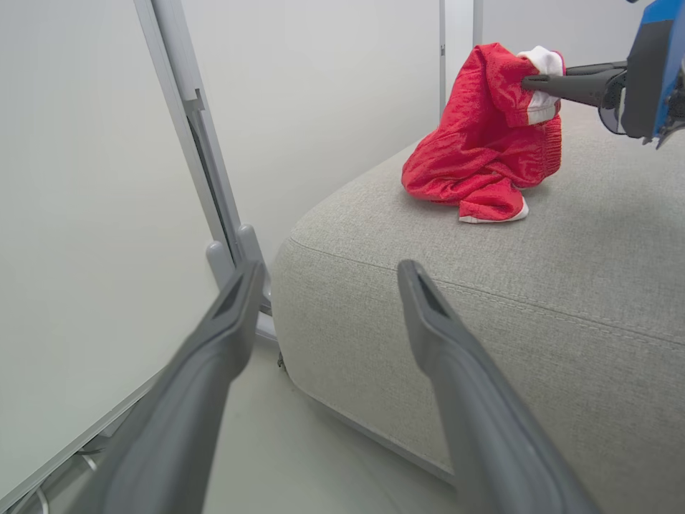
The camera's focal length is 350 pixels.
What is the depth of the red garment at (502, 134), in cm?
33.9
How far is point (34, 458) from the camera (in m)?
0.462
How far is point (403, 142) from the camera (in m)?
1.206
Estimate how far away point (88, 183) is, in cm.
46.9
